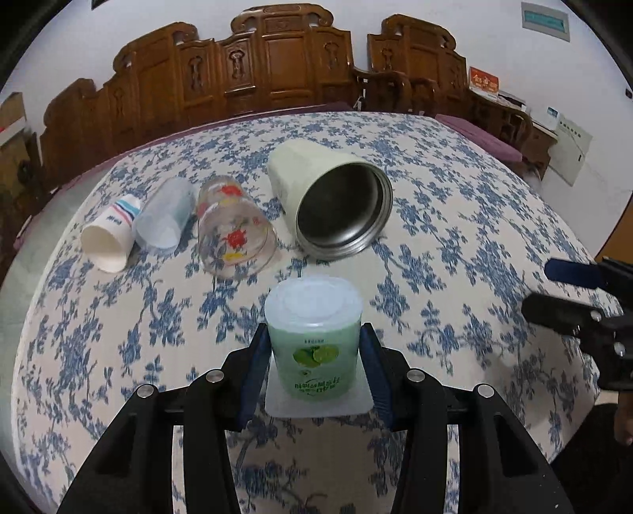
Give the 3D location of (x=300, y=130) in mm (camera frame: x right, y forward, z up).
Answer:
(-35, 469, 302)

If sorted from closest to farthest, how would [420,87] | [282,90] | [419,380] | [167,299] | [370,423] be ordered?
[419,380] → [370,423] → [167,299] → [420,87] → [282,90]

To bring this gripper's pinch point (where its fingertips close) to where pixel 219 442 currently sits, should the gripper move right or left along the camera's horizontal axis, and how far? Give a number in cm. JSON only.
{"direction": "left", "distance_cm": 2.6}

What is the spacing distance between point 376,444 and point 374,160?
0.375m

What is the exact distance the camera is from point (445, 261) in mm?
220

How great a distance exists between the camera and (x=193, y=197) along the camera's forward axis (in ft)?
0.840

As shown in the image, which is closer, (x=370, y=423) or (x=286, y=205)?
(x=370, y=423)

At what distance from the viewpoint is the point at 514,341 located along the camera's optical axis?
159 mm

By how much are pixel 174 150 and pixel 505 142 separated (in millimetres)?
1529

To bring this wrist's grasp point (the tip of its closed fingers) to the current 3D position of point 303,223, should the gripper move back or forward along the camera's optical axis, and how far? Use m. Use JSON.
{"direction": "forward", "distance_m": 0.070}

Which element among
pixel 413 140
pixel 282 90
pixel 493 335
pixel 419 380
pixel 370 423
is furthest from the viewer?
pixel 282 90

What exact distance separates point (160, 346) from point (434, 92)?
99.3cm

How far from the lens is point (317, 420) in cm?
13.5

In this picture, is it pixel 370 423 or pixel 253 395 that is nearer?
pixel 253 395

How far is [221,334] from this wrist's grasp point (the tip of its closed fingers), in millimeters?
88

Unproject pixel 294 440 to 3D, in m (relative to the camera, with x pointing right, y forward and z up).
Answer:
(-0.014, 0.126, -0.109)

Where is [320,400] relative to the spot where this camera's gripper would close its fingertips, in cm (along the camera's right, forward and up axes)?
(0.3, 0.0, -4.4)

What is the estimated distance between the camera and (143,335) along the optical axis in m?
0.170

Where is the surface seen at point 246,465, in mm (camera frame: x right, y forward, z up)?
(-45, 112, -126)

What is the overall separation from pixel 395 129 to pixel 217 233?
508 millimetres

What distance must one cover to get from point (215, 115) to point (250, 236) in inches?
46.34

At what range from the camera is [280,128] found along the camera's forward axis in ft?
1.578

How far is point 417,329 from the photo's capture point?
0.176 metres

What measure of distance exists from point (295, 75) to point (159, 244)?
1.205 m

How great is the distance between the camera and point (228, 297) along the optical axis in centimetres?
19.7

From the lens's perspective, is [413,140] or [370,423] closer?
[370,423]

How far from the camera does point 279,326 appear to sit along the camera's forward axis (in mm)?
102
